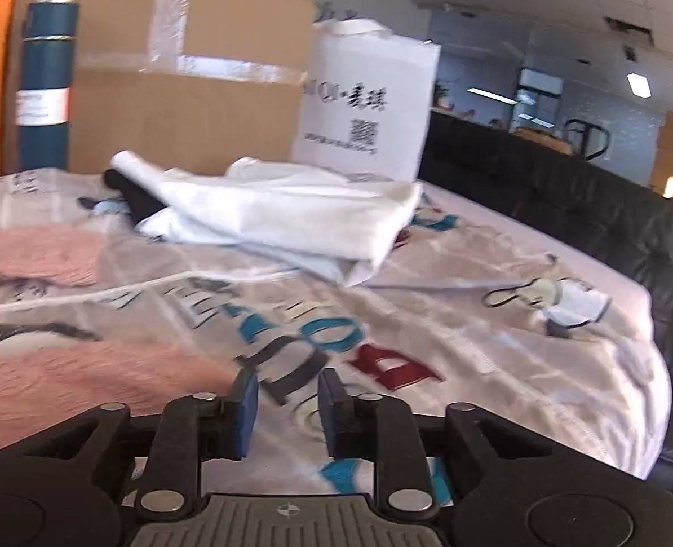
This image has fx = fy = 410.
depth from camera for the spot at pixel (299, 379)
In mm, please. Return JSON. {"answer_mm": 187}
how about the spot at pixel (387, 480), is it farther than 31 millimetres from the camera
Return JSON. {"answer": true}
camera-to-spot at pixel (603, 19) minus camera-to-spot at pixel (581, 314)? In mm, please. Return JSON. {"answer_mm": 2847}
What is the depth value of the spot at pixel (479, 479)? In mm, please. Return JSON. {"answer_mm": 64}
What is the distance between the spot at pixel (387, 480) and the spot at pixel (581, 314), measured point to point? In mm, please. Return JSON. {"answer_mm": 266}
Work out how far the spot at pixel (620, 193) is from the camera's viewpoint. In mm, please. Return JSON. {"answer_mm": 1201}
dist the spot at pixel (479, 479) to the spot at pixel (620, 193)? In mm, please. Return JSON. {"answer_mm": 1525}
